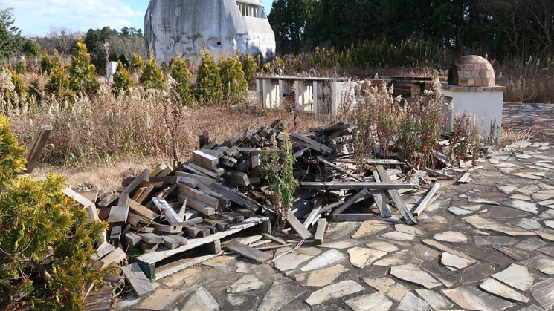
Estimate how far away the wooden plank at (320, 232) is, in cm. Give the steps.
Opposite edges: (323, 217), (317, 244)
Actual size ≈ 23.0 cm
Size in pixels = √((323 − 317)² + (244 − 217)²) = 28 px
Focal length ≈ 430 px
Distance from the camera = focal length × actual size / size in pixels = 430 × 23.0 / 28 = 353.2 cm
